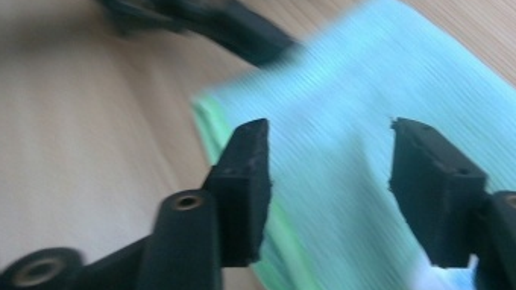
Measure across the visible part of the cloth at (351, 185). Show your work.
True span ≈ 15.5 cm
Endpoints: (263, 282), (472, 54)
Apparent span = √((472 − 263)² + (282 − 54)²) = 309 px
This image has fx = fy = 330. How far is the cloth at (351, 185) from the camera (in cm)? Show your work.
Depth = focal length × true span ÷ apparent span = 330 × 15.5 ÷ 309 = 16.6 cm
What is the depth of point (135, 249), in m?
0.06
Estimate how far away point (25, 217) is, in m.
0.16
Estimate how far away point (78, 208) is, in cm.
16.3
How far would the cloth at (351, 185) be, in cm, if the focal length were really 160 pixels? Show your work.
Depth = focal length × true span ÷ apparent span = 160 × 15.5 ÷ 309 = 8.0 cm
